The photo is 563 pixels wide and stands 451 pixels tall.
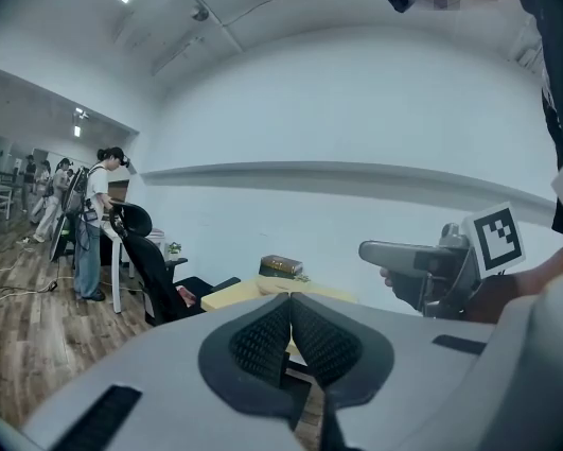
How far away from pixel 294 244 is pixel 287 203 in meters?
0.29

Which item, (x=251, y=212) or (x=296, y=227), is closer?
(x=296, y=227)

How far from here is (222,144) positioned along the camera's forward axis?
47.47 inches

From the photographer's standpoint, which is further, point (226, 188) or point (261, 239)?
point (226, 188)

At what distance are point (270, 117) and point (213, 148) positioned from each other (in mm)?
561

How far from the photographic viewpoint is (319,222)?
3.354 feet

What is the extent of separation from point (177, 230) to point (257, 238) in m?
1.00

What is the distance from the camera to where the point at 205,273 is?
4.433 feet

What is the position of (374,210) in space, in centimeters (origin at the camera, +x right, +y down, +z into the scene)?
(57.5, -8.8, 90.1)

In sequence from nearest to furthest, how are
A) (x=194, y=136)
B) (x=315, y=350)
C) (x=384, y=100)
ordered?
(x=315, y=350)
(x=384, y=100)
(x=194, y=136)

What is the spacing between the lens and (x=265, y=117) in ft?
3.51

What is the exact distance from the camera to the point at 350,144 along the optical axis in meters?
0.82

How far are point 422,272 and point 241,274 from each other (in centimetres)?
121.3

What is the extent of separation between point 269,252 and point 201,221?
75.4 cm

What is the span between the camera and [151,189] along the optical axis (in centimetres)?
189.9

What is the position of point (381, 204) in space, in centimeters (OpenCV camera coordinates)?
(61.6, -12.7, 88.8)

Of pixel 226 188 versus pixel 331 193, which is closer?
pixel 331 193

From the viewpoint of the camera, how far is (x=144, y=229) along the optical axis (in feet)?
1.92

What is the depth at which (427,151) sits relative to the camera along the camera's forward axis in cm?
64.8

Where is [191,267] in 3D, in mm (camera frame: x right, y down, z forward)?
(-872, 417, 1425)

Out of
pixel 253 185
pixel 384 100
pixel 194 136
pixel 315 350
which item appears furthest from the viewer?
pixel 194 136

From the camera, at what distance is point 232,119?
1199 mm

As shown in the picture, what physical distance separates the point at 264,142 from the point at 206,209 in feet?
2.66
